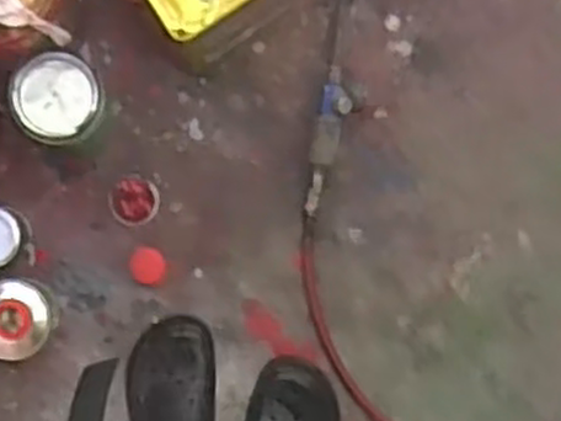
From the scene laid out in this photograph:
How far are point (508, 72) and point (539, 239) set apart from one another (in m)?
0.222

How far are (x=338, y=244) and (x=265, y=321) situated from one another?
0.466ft

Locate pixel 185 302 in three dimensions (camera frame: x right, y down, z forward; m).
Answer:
(-0.128, 0.123, 1.238)

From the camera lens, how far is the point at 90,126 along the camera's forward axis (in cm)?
109.7

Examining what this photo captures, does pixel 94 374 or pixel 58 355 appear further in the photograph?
pixel 58 355

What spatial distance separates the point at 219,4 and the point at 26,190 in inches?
15.78

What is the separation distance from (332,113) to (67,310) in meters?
0.429

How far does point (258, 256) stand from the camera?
1232mm

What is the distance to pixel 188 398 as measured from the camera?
1.162m

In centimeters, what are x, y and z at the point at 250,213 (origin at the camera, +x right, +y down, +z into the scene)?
(-4.0, 0.5, 122.8)

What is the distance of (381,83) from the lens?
1252 mm

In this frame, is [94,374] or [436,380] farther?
[436,380]

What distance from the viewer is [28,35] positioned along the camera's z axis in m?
1.040

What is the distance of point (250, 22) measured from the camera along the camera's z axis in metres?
1.225

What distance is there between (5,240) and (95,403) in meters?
0.492

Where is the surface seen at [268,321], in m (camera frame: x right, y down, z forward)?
(-0.016, 0.149, 1.235)

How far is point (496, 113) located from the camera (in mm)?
1263

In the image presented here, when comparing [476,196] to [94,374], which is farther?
[476,196]

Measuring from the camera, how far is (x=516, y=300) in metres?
1.243

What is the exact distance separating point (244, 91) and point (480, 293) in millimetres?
407

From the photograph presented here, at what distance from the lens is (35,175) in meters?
1.215
